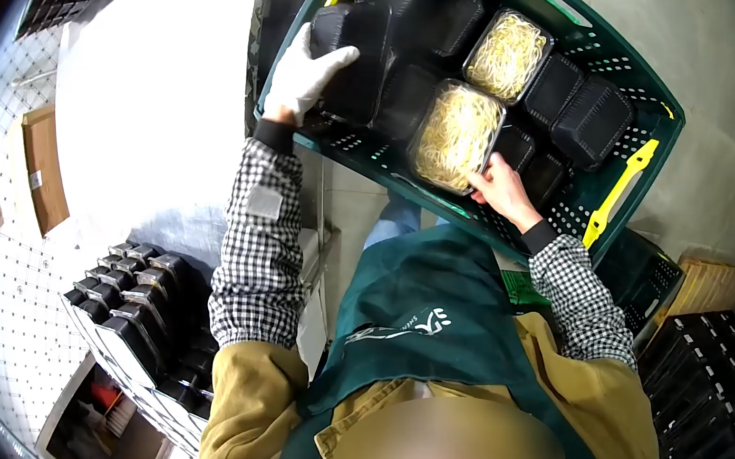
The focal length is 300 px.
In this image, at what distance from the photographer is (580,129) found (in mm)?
381

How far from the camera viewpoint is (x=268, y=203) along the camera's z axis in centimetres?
31.1

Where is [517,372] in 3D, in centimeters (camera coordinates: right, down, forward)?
(13.5, 13.3, 22.2)

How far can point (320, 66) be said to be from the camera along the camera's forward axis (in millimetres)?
291

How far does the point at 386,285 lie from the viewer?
1.715 feet

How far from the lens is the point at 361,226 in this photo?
1.698 metres

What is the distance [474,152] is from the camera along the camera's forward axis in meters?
0.455

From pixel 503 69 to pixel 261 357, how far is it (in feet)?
1.871

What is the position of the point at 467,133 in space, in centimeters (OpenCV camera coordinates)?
(15.8, -15.9, 44.3)

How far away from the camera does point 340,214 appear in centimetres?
151.5

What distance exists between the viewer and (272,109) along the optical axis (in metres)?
0.298

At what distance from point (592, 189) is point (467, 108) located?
31.7 centimetres

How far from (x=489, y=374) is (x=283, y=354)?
0.196 meters

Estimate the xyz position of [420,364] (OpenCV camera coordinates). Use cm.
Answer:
(4.6, 12.3, 24.5)

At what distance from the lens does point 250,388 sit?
0.218 m

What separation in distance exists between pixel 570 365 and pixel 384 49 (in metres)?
0.411

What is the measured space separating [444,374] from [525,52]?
539 millimetres
